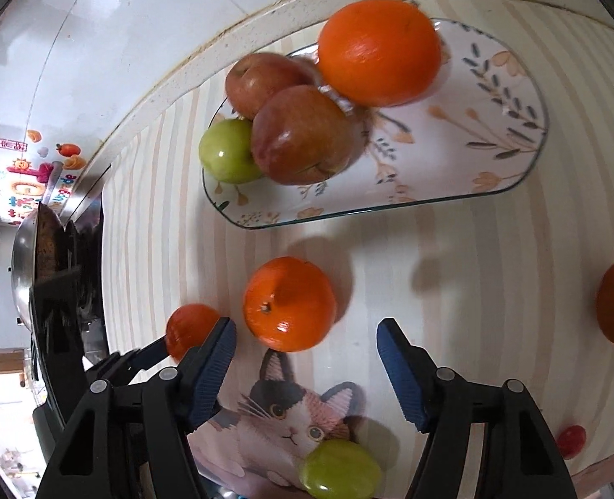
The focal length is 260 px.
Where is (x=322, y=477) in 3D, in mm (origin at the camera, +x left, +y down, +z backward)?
(-11, 160, -130)

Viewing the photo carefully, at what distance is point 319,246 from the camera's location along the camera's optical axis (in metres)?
0.190

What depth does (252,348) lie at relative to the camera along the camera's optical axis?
0.213 m

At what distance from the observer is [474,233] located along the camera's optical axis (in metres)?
0.140

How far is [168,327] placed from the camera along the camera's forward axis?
19.4 cm

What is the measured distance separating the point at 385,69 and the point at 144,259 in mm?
350

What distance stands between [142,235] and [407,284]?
0.340m

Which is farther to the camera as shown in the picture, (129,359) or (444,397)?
(129,359)

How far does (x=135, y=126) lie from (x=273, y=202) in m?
0.351

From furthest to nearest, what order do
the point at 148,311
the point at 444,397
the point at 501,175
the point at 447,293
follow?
the point at 148,311, the point at 447,293, the point at 501,175, the point at 444,397

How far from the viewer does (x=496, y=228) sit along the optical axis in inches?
5.25

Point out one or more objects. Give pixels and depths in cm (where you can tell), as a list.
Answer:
- green apple [229,150]: 16.5 cm
- big orange [377,52]: 10.5 cm
- floral plate [492,137]: 12.7 cm
- pan [35,246]
- cherry tomato [571,440]
- green fruit [340,477]

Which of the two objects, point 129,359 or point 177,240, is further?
point 177,240

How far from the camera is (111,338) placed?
1.239 feet

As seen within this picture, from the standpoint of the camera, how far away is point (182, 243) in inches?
10.47

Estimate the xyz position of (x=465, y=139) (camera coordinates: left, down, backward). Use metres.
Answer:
(-0.105, -0.073, -0.138)

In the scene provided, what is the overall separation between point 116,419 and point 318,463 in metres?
0.149

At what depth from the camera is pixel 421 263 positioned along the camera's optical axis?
15.6 cm
